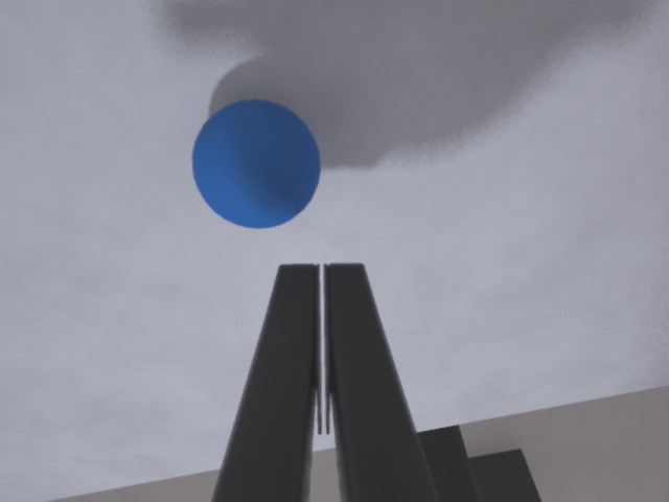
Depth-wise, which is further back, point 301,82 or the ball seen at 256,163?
point 301,82
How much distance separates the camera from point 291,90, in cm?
13.8
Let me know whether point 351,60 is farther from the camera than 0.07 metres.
yep
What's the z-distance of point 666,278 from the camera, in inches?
8.3
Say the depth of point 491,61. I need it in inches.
5.3
